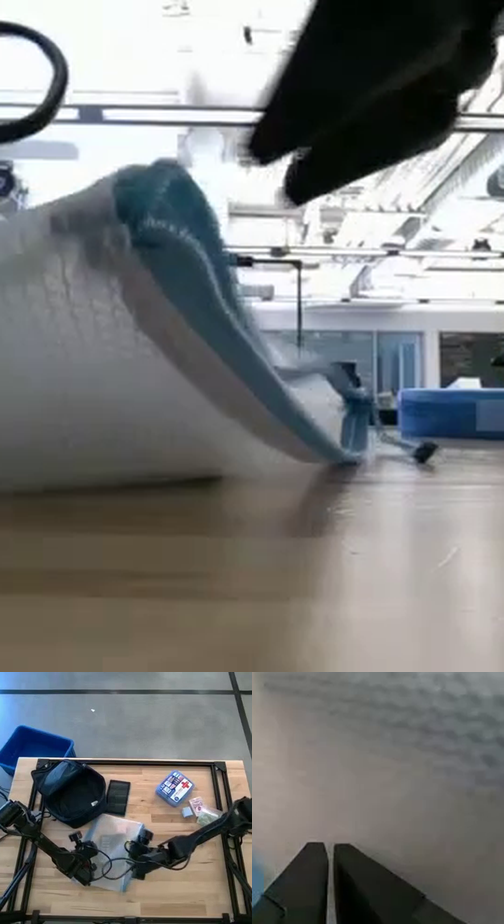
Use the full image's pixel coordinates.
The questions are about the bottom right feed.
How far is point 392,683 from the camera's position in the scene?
0.115 meters

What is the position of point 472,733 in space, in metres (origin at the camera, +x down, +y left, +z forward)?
(-0.015, -0.022, 0.107)

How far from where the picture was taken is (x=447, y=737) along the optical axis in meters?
0.109

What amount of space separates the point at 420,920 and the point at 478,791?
4.4cm

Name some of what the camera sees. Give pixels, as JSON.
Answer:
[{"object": "mesh", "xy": [483, 720]}]

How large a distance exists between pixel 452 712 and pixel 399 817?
1.13 inches

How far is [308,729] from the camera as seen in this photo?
119 mm

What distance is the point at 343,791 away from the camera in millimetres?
114

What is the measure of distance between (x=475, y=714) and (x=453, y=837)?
0.030 metres

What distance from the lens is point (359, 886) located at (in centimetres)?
8.0

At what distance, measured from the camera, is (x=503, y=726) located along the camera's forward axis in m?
0.106

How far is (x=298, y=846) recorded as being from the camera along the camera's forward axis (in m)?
0.115

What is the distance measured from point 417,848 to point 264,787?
0.152ft

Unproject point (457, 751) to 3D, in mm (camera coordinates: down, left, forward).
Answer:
(-11, -18, 108)

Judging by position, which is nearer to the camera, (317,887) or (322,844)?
(317,887)

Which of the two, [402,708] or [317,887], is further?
[402,708]

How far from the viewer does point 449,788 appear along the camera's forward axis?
0.350 feet
